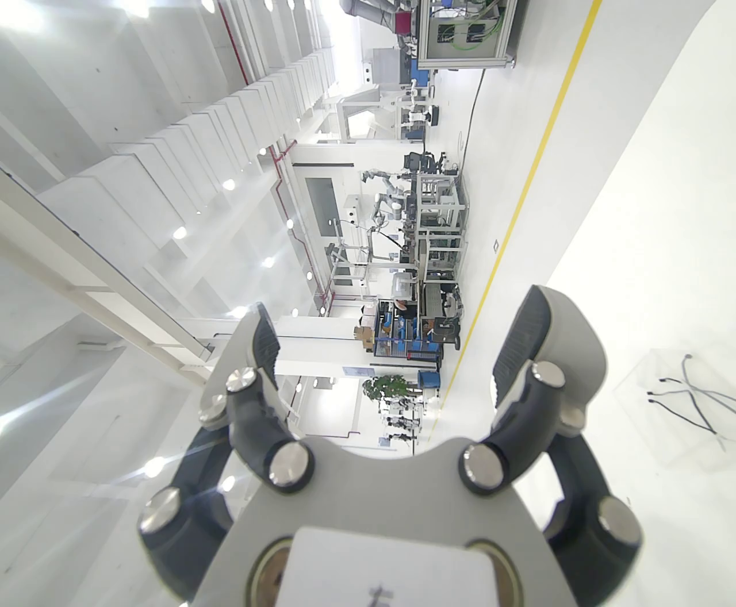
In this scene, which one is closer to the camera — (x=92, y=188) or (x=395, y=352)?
(x=92, y=188)

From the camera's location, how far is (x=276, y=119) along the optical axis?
16.995 ft

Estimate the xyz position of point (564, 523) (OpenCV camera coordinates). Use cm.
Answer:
(4.9, 6.7, 7.2)

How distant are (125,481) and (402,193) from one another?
6344 millimetres

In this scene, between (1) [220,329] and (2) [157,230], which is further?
(1) [220,329]

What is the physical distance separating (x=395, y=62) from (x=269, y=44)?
2.633m

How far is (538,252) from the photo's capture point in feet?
6.312

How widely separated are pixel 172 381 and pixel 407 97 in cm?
786.2

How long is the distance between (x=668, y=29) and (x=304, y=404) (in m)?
8.900

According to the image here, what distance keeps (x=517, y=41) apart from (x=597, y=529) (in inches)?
130.57

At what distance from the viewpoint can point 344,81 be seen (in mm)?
6552

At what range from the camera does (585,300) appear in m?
0.467

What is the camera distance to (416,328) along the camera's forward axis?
5235mm

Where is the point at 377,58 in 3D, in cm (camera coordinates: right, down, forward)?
(-29.1, -520.9, 593.4)

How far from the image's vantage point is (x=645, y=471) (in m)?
0.339

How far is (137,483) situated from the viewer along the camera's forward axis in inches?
158.55

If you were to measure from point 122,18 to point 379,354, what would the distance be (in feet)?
20.224

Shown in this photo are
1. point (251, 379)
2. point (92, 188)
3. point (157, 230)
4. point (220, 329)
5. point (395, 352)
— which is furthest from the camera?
point (395, 352)

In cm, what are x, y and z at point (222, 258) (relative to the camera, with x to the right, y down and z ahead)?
(-338.0, -51.3, 514.6)

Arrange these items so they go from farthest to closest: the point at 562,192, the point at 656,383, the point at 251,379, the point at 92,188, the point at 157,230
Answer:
1. the point at 157,230
2. the point at 92,188
3. the point at 562,192
4. the point at 656,383
5. the point at 251,379

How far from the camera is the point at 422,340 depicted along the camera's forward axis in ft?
16.832

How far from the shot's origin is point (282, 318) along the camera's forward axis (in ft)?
20.446

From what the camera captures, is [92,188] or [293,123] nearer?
[92,188]
